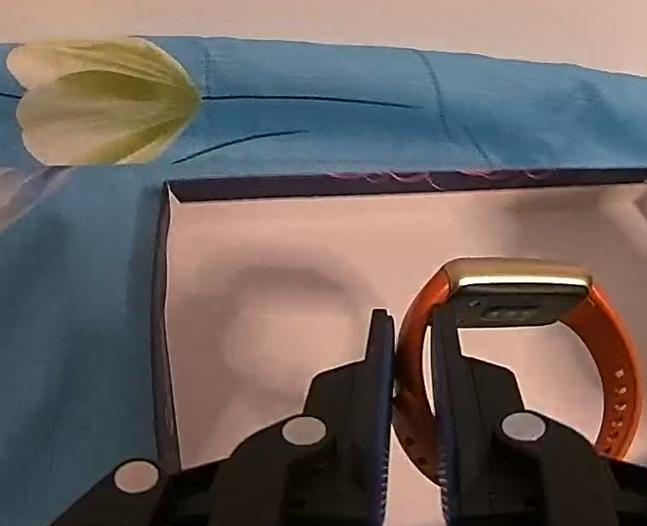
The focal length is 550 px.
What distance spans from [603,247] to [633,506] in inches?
10.17

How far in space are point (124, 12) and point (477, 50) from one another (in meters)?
0.230

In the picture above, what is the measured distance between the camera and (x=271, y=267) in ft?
0.828

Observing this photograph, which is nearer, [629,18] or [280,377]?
[280,377]

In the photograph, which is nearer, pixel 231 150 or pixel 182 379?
pixel 182 379

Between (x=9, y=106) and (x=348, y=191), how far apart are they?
0.221m

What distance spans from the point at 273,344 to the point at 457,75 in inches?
8.26

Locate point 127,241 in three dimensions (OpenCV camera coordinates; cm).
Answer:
(-9.5, -0.8, 25.0)

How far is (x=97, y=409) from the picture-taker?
7.74 inches

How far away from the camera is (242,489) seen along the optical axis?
69 mm

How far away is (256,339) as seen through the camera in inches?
8.95

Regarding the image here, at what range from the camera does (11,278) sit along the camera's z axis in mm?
226

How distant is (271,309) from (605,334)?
144 mm

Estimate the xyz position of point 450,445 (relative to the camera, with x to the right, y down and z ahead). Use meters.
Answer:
(0.019, 0.029, 0.079)

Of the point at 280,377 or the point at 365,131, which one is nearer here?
the point at 280,377

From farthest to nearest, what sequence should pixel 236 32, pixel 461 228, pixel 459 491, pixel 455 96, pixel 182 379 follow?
pixel 455 96, pixel 236 32, pixel 461 228, pixel 182 379, pixel 459 491

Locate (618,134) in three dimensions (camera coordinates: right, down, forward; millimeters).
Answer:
(224, -94, 363)

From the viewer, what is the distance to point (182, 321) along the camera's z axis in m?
0.228

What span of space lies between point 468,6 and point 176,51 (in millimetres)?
184

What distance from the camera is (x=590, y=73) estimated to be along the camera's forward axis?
0.344 metres

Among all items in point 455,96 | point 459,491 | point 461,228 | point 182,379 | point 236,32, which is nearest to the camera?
point 459,491

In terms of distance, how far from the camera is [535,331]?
24.5cm

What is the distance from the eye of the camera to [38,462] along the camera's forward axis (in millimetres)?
177
